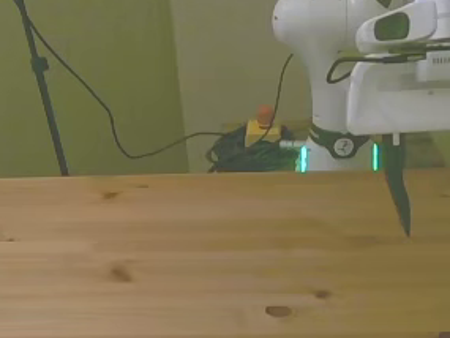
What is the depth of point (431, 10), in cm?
55.5
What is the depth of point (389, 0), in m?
0.648
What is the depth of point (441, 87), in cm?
58.3
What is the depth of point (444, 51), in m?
0.568
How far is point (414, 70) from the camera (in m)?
0.582
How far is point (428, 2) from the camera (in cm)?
55.7
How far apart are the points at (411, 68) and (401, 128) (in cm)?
5.6
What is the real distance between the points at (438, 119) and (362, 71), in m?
0.084
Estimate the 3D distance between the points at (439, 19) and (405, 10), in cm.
4.2
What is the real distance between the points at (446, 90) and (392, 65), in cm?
5.6
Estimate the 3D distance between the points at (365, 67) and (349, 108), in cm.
4.0
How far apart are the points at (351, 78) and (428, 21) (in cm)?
8.3
